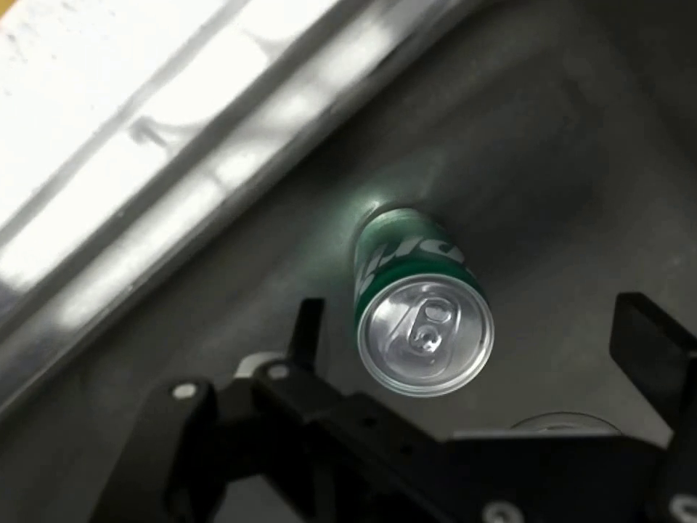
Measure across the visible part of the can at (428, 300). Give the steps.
Physical span ≈ 5.0 cm
Edges: (355, 310), (482, 294)
Span in the image = √((482 − 355)² + (310 − 294)²) = 128 px
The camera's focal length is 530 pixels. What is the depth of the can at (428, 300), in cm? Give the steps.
Depth = focal length × physical span / span in the image = 530 × 5.0 / 128 = 20.7 cm
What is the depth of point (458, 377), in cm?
21.5
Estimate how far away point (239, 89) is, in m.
0.15
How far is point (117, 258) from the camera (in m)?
0.17
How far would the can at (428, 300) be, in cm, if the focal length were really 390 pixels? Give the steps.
Depth = focal length × physical span / span in the image = 390 × 5.0 / 128 = 15.2 cm
